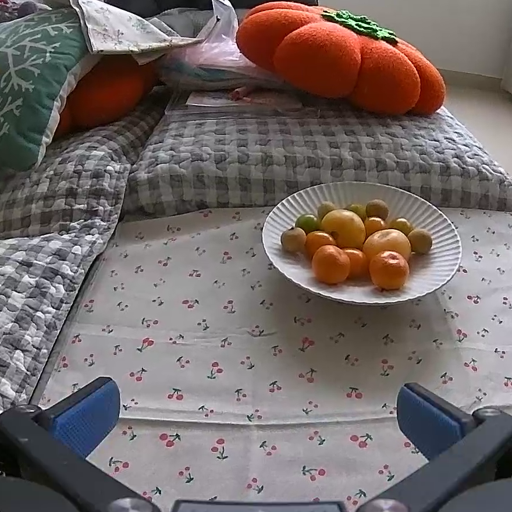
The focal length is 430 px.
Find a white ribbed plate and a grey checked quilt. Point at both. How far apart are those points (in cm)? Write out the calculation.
White ribbed plate: at (432, 270), depth ~ 41.4 cm
Grey checked quilt: at (195, 163), depth ~ 54.4 cm
Offset across the image ~ 29.4 cm
Depth offset = 54.4 - 41.4 = 13.0 cm
Straight-line distance = sqrt(offset across the image**2 + depth offset**2) = sqrt(29.4**2 + 13.0**2) = 32.1 cm
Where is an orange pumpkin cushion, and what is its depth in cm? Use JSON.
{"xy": [331, 55], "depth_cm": 55.3}
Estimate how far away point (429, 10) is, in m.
1.94
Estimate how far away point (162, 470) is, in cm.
30.7
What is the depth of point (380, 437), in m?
0.32
